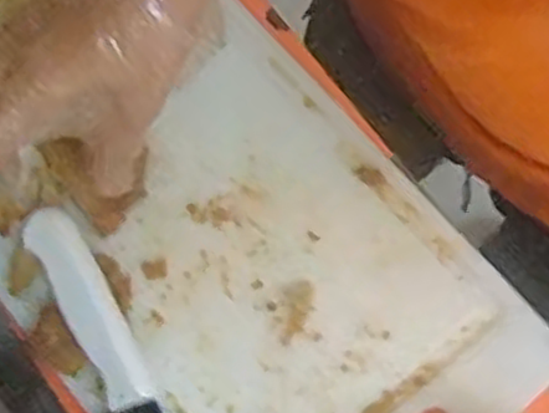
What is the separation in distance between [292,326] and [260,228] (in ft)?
0.217

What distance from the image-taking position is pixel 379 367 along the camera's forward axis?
0.521 m

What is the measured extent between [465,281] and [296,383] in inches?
4.77

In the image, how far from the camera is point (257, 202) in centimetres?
55.7

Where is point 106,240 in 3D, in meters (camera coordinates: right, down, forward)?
(-0.107, 0.022, 0.553)

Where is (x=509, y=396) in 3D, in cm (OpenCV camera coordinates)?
(14.0, 11.3, 50.9)

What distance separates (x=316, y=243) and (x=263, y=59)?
0.126m

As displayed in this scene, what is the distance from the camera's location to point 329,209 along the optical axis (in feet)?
1.812

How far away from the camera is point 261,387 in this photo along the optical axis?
1.725 ft

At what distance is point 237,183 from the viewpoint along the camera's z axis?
560mm

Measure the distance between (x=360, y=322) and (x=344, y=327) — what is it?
1.0 cm

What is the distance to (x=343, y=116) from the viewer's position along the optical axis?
56.5 cm

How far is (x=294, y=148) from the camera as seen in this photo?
1.848ft

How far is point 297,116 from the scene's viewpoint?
0.568 meters

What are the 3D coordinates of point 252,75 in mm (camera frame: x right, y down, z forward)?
(-14, -84, 573)

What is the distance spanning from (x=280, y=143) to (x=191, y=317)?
0.125m

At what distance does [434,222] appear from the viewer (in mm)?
542

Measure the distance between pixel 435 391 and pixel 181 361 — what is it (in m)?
0.157
